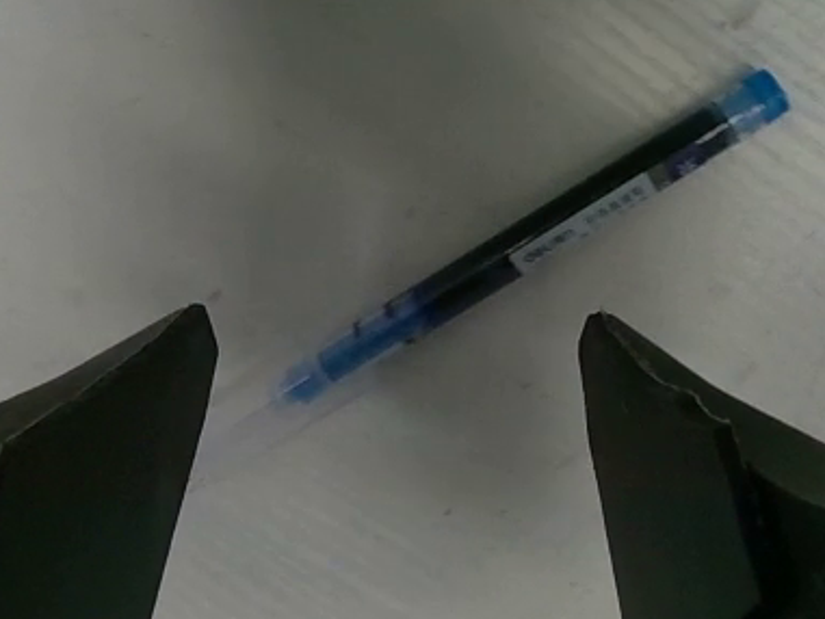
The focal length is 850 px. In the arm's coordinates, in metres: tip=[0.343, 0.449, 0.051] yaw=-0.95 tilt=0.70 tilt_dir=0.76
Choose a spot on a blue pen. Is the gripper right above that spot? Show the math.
Blue pen: at (540, 252)
Where the gripper would land: (411, 304)
Error right in the image ≈ 0.026 m
Error up in the image ≈ 0.012 m
Image right, in the arm's axes = (cos(yaw), sin(yaw)) = (cos(-0.95), sin(-0.95)) = (0.582, -0.813)
Image up, in the arm's axes = (-sin(yaw), cos(yaw)) = (0.813, 0.582)
Move = error right · image right + error up · image up = 0.026 · (0.582, -0.813) + 0.012 · (0.813, 0.582) = (0.025, -0.014) m
Goal = tip + move = (0.343, 0.449) + (0.025, -0.014) = (0.368, 0.435) m
Distance to move = √(0.025² + (-0.014)²) = 0.029 m
Lined up (within 0.02 m)? 0.029 ≥ 0.02, so no
